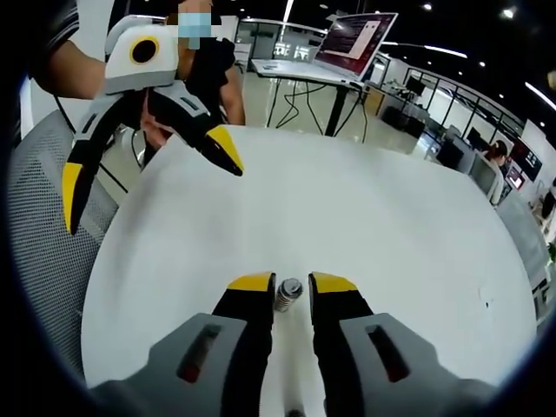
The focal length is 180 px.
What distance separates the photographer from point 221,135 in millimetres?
151

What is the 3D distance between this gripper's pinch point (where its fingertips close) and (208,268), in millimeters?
87

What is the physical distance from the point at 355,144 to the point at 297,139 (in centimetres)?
16.9

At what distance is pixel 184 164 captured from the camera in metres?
0.272

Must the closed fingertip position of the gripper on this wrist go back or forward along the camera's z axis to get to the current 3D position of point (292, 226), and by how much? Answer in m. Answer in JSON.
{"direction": "forward", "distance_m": 0.095}

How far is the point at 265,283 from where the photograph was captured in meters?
0.096

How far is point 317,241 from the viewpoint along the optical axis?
209 mm

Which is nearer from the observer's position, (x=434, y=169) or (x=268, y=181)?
(x=268, y=181)

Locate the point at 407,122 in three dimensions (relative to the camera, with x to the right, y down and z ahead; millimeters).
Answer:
(2987, -1899, 3501)

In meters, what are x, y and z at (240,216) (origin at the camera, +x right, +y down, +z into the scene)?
(-0.055, 0.021, 0.216)

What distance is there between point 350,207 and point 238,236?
0.168 m

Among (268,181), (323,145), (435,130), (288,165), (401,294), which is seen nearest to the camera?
(401,294)

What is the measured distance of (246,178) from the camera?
272 millimetres

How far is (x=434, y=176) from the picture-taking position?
0.454 meters

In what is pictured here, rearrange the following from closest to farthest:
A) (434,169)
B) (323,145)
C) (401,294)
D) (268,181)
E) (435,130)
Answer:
(401,294), (268,181), (323,145), (434,169), (435,130)

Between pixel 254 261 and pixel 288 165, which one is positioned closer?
pixel 254 261

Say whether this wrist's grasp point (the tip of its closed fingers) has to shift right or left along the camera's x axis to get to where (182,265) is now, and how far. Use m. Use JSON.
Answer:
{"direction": "left", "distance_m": 0.107}

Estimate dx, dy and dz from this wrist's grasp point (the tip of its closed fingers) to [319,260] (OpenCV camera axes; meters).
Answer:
(0.032, 0.004, 0.065)

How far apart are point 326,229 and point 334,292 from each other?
14.3 centimetres

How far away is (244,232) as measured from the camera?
20.1 centimetres

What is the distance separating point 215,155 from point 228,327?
0.134 m

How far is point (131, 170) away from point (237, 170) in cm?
160.7

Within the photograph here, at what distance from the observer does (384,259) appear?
203mm

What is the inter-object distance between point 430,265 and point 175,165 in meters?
0.440

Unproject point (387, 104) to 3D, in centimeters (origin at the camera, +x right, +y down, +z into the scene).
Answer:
(244.0, -228.9, 353.4)

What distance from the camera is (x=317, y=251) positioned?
19.9 centimetres
